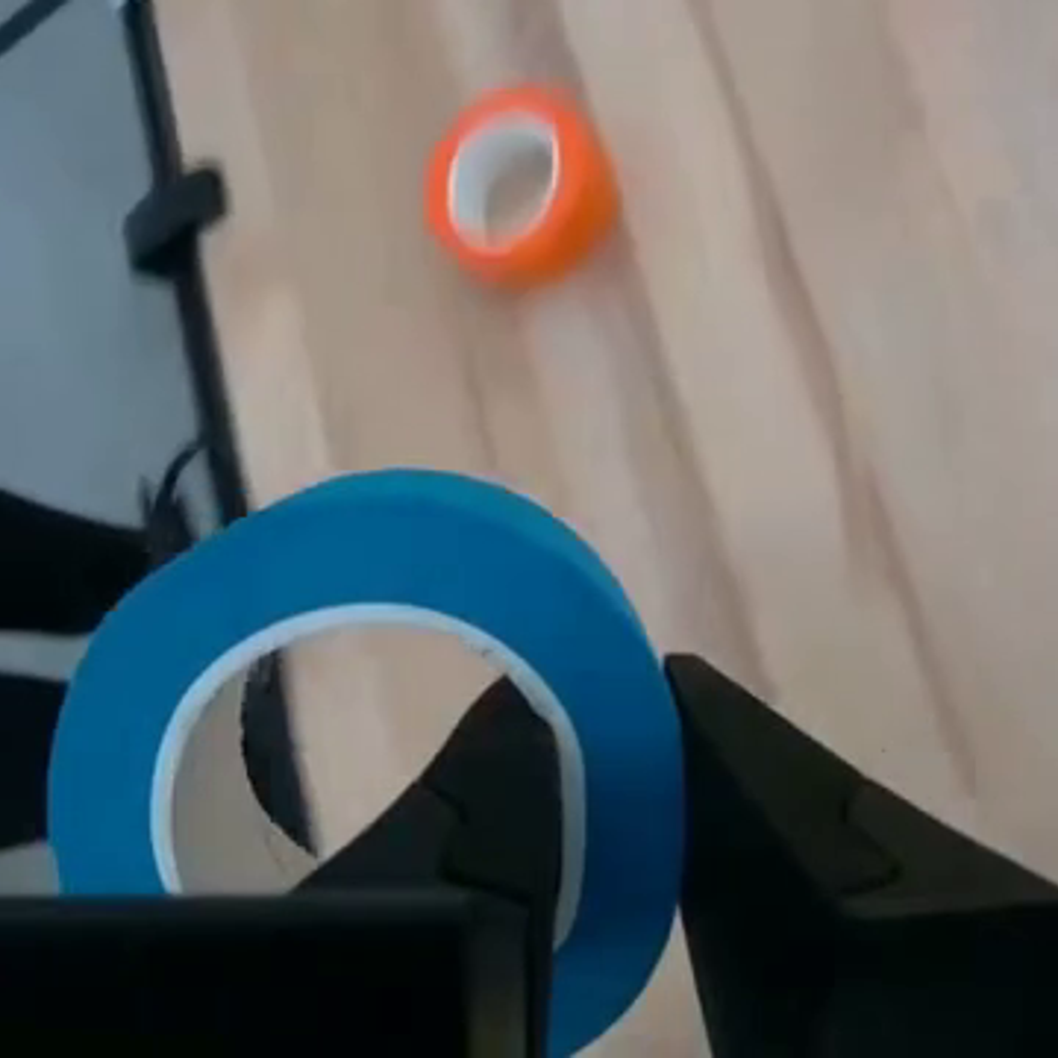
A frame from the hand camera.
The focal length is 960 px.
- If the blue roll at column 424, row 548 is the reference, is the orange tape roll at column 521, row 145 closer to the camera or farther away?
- Farther
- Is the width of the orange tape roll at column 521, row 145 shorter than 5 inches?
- Yep
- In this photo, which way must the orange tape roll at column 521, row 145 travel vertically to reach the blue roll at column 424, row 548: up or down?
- Down
